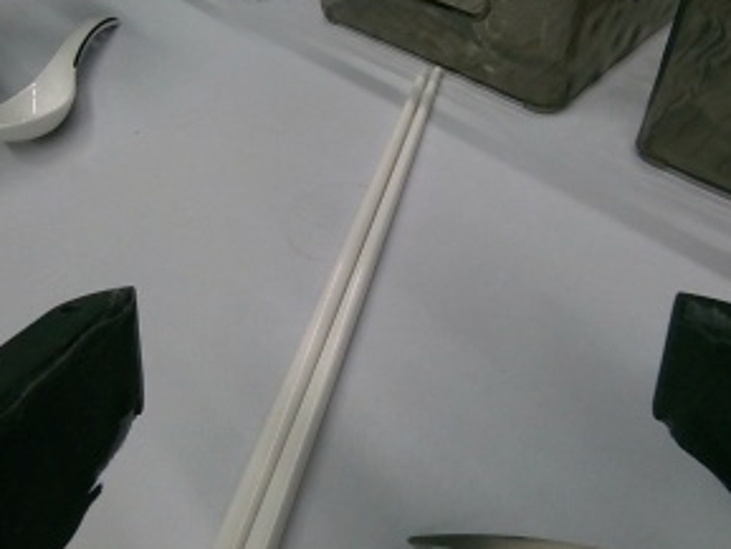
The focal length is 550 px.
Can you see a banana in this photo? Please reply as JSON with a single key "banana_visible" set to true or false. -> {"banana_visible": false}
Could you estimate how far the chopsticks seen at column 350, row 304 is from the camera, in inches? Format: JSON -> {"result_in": 7.1}
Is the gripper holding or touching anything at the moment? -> No, its jaws are open and aren't holding anything.
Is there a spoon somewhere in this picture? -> Yes, there is a white spoon at the upper left.
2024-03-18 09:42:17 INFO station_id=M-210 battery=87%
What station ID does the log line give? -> M-210
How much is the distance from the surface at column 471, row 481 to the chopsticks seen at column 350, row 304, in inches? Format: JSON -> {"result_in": 2.6}
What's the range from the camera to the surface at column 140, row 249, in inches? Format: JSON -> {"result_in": 8.3}
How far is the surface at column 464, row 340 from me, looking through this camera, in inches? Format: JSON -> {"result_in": 6.6}
